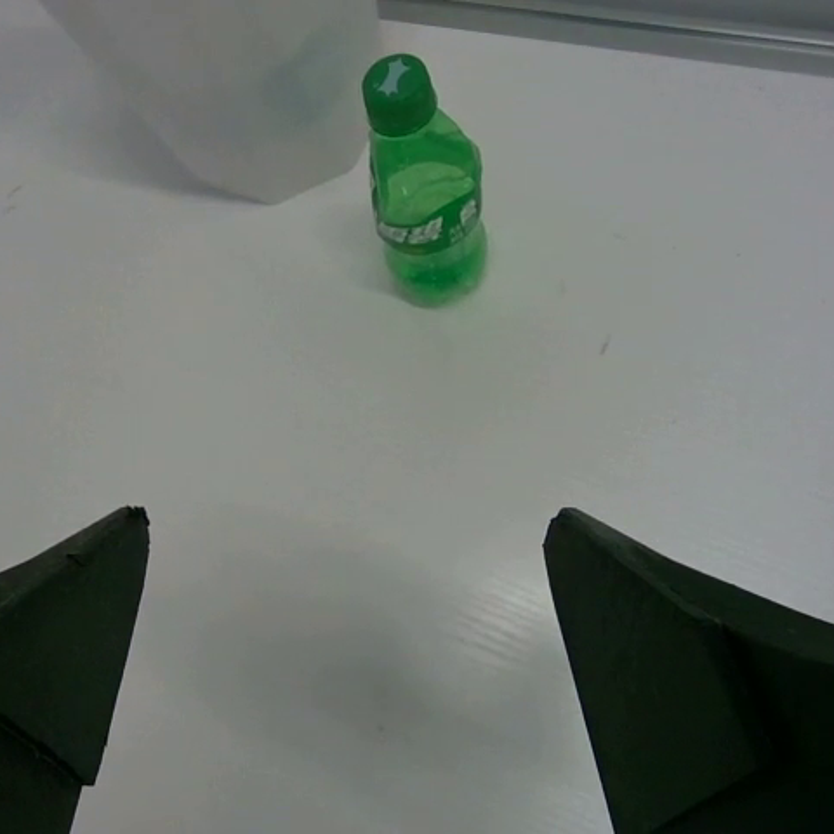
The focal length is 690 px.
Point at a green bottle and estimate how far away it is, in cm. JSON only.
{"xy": [423, 185], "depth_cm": 32.8}
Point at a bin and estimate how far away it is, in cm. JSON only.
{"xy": [225, 87], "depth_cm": 37.3}
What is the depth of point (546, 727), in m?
0.340
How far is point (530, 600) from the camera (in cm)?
36.0
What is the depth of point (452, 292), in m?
0.417
